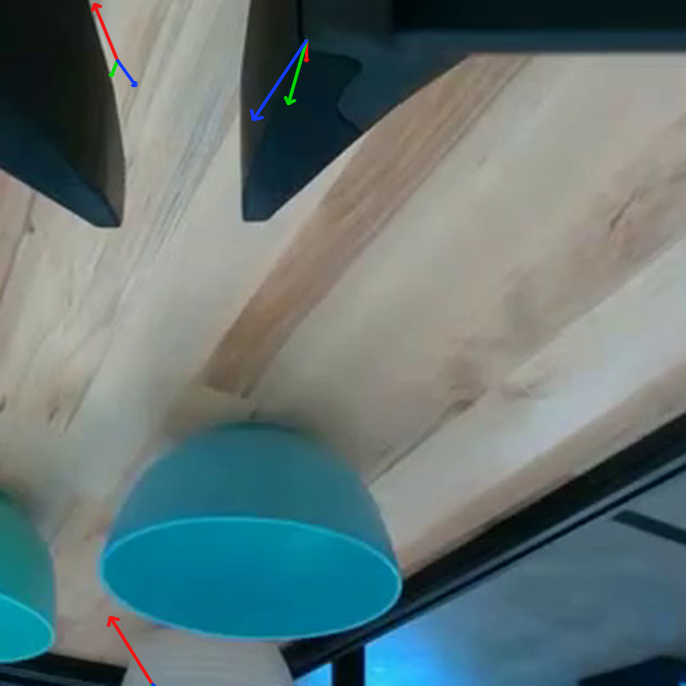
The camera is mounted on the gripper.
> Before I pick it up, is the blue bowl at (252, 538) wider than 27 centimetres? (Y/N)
N
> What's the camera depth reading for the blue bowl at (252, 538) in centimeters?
42.0
